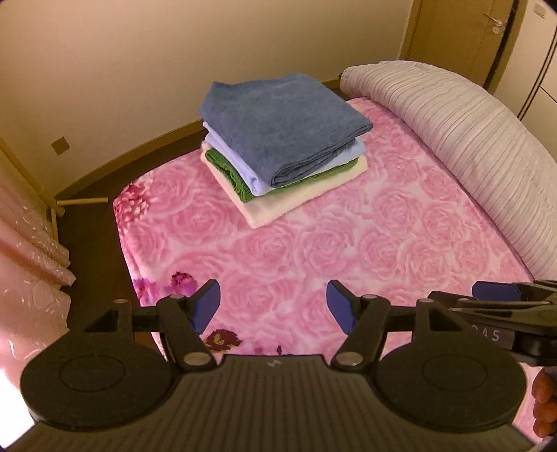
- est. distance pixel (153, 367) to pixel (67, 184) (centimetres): 164
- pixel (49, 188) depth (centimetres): 108
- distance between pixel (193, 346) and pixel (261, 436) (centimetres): 4
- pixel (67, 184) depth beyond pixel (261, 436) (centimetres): 112
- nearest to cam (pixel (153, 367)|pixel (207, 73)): pixel (153, 367)
